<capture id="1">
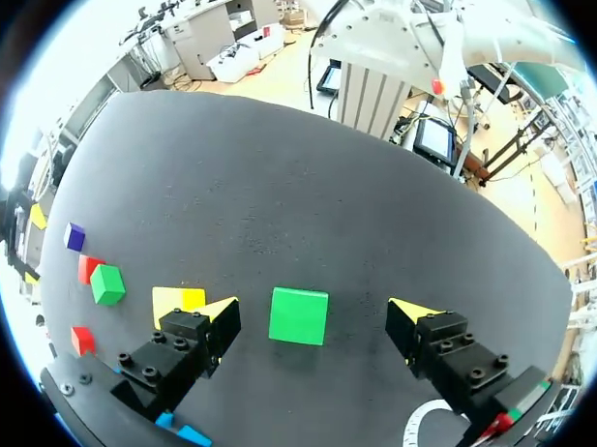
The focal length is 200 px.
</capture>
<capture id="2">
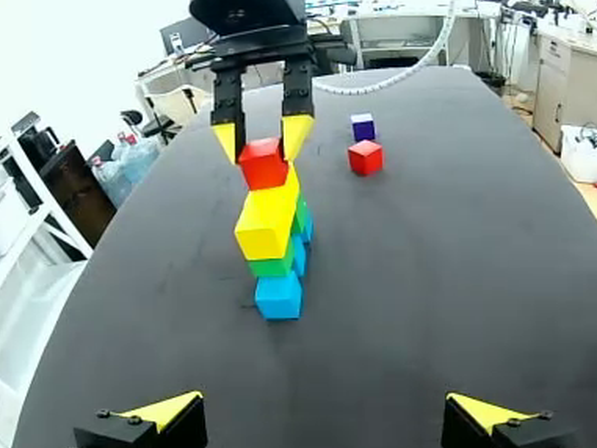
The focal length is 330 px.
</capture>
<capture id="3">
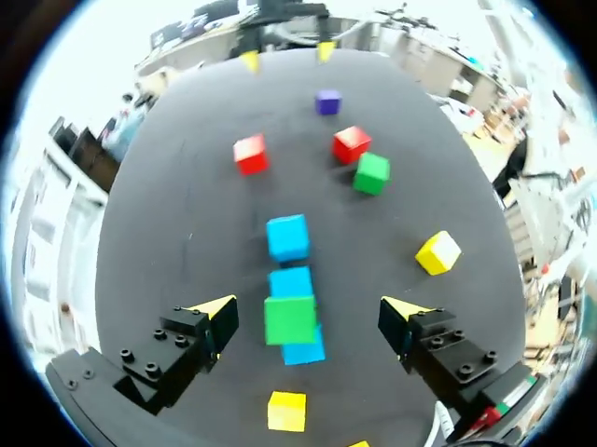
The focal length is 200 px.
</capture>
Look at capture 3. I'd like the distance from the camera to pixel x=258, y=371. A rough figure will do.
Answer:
6 inches or so.
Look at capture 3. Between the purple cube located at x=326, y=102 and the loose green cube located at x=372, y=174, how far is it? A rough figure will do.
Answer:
Approximately 6 inches.
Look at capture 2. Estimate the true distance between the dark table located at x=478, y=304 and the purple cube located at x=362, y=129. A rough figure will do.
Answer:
I'd say 12 inches.
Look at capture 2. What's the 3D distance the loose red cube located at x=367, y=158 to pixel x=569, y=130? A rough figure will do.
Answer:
Just about 73 inches.
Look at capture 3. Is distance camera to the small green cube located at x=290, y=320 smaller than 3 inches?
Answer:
no
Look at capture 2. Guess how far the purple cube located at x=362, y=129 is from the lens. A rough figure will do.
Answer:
Depth: 18 inches.
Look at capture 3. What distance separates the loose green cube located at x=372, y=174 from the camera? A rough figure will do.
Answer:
Maybe 7 inches.
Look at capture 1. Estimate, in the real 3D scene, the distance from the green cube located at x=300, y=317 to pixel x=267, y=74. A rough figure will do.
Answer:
About 71 inches.
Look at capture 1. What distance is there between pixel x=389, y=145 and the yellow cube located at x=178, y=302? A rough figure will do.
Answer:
It comes to 8 inches.
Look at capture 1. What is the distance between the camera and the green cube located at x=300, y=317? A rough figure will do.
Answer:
Approximately 4 inches.
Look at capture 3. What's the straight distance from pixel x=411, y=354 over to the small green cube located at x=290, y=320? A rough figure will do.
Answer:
I get 3 inches.
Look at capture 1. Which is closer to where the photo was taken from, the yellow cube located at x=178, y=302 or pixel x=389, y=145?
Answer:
The yellow cube located at x=178, y=302 is closer to the camera.
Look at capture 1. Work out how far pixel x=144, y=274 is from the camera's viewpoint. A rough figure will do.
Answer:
Depth: 6 inches.
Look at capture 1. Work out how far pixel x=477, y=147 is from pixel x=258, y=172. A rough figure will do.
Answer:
67 inches or so.
